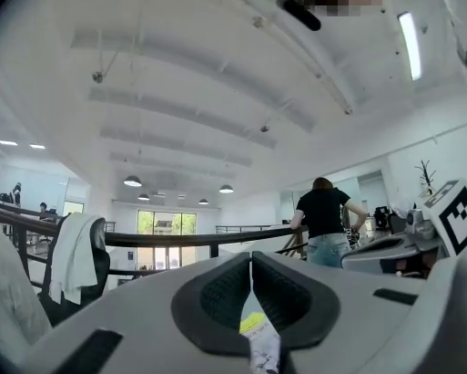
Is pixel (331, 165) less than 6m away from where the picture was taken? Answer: Yes
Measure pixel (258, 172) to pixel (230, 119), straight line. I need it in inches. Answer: roughly 96.0in
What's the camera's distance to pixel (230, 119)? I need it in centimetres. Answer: 341.9cm, roughly.
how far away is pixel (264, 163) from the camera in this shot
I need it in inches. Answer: Estimated at 198.9in.
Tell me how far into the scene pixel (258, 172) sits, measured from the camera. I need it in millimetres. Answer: Approximately 5249mm.
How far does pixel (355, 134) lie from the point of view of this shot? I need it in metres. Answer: Pixel (355, 134) sits about 2.443m away.
